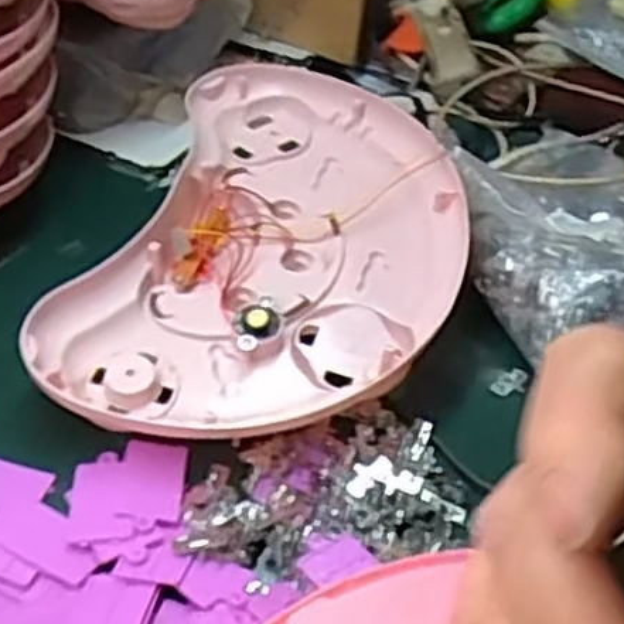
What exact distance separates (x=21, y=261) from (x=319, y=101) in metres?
0.252

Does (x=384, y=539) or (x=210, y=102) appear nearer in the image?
(x=384, y=539)

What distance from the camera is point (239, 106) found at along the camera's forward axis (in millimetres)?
732

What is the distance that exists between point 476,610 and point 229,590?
0.288m

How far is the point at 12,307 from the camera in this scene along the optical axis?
642mm

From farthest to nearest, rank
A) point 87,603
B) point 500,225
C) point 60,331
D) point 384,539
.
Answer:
point 500,225 > point 60,331 > point 384,539 > point 87,603

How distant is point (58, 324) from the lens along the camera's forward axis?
0.559m

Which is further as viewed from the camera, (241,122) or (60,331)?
(241,122)

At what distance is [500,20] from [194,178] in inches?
18.16

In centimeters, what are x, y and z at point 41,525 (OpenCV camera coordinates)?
(-13.7, 10.8, 48.6)

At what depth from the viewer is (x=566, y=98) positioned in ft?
2.734

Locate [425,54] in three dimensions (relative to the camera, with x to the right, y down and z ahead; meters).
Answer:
(0.107, -0.245, 0.908)

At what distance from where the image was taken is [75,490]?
0.510 metres

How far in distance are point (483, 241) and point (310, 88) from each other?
0.185 meters

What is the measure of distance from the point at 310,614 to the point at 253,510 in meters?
0.127

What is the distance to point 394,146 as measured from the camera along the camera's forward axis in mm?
692

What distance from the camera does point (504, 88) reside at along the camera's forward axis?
89.7cm

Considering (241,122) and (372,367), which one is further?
(241,122)

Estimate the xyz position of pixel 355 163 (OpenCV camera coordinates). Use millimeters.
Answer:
(32, -109, 703)

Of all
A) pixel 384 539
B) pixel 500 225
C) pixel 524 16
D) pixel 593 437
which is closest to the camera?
pixel 593 437

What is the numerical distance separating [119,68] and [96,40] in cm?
3.1

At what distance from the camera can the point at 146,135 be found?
0.792 m

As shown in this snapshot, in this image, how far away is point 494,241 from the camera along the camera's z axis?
2.115ft
